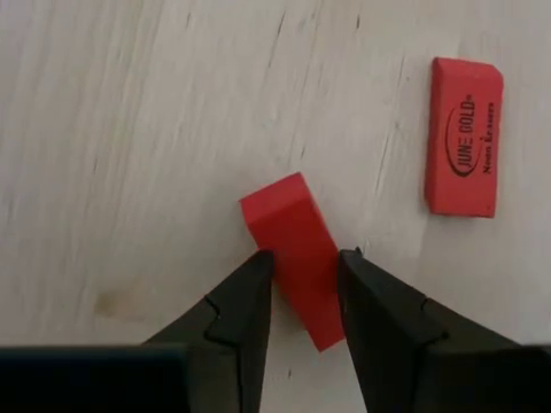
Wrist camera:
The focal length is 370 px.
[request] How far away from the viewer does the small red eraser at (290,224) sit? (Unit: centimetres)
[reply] About 9.8 cm
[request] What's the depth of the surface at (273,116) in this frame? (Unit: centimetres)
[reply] About 10.4 cm
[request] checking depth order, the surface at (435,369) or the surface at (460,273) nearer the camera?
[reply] The surface at (435,369)
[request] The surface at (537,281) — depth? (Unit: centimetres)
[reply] About 11.1 cm
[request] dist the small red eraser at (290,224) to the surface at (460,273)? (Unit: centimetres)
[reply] About 5.3 cm
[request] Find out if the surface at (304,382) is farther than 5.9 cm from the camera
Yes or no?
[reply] Yes
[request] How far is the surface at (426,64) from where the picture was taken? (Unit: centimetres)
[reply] About 10.7 cm
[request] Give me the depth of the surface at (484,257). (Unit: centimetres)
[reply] About 10.9 cm
